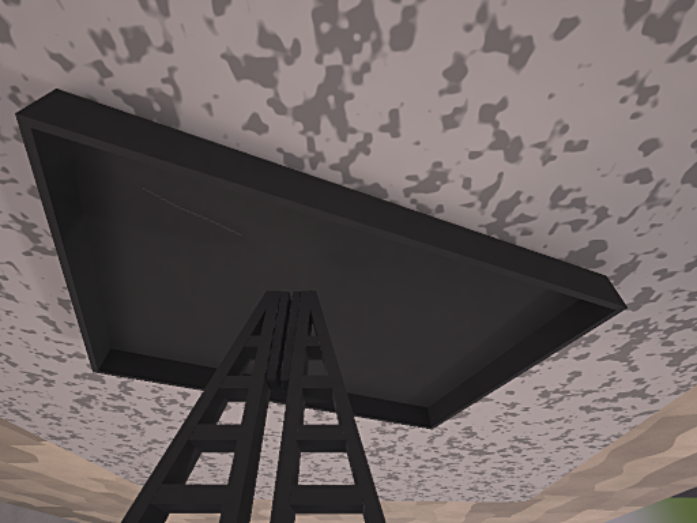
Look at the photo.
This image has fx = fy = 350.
closer one? the point at <106, 266> / the point at <609, 357>
the point at <106, 266>
Between the point at <66, 341> and the point at <232, 60>, how far is it? Round it.
16cm
Which object, the tray @ <222, 249> or the point at <66, 341>, has more distance to the camera?
the point at <66, 341>
In this picture, how far from the camera is the point at <180, 169>? Round it.
8cm
What depth does the camera see the point at <425, 409> at? Round it.
20cm
What's the z-distance of the point at <232, 60> from the camera? Round it.
8cm
Please tell me the depth of the point at <501, 352> as seen from the camera. Round it.
15cm
